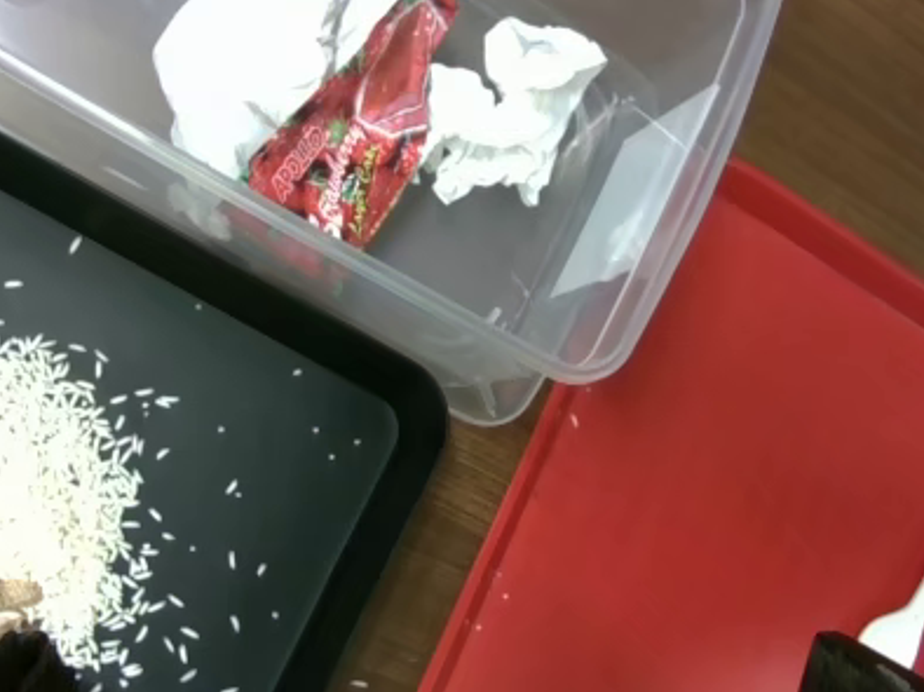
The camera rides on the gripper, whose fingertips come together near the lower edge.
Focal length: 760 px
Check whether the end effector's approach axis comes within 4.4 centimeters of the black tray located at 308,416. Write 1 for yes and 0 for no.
0
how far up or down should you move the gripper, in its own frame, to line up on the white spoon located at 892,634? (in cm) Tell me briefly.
Move the gripper 18.6 centimeters down.
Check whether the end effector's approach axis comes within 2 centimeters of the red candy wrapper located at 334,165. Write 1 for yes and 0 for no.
0
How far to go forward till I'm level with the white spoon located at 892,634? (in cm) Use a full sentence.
The axial distance from the jaws to the white spoon located at 892,634 is 20.6 centimeters.
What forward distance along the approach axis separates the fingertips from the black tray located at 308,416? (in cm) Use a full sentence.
The gripper's remaining advance to be level with the black tray located at 308,416 is 20.4 centimeters.
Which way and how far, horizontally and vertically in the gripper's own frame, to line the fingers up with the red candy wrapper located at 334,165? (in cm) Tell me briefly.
You'd move 4.1 centimeters left and 2.5 centimeters up.
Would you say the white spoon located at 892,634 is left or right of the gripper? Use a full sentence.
The white spoon located at 892,634 is positioned to the gripper's right.
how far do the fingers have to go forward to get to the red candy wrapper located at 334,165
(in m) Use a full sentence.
Counting only the direction the gripper points, the red candy wrapper located at 334,165 is ahead of the jaw tips by 0.238 meters.
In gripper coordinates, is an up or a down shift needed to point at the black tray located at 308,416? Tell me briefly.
It's down in the gripper's frame.
